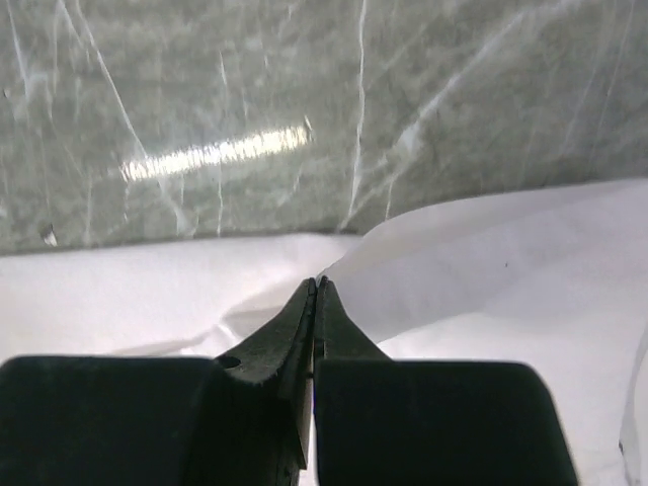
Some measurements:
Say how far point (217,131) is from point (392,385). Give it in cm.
approx. 21.5 cm
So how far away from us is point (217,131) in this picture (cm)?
approx. 22.2 cm
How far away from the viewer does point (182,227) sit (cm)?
approx. 24.0 cm
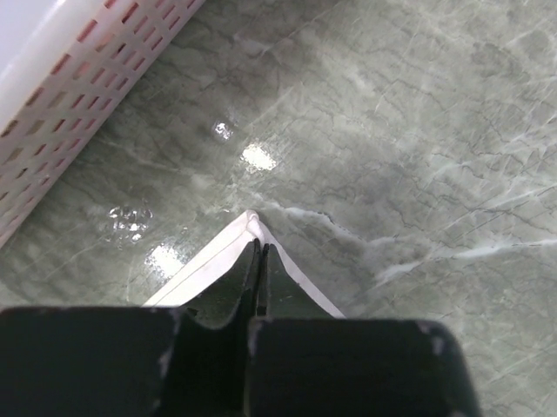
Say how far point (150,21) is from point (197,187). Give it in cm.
approx. 7.1 cm
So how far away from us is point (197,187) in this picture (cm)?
approx. 16.0 cm
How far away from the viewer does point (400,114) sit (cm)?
approx. 15.4 cm
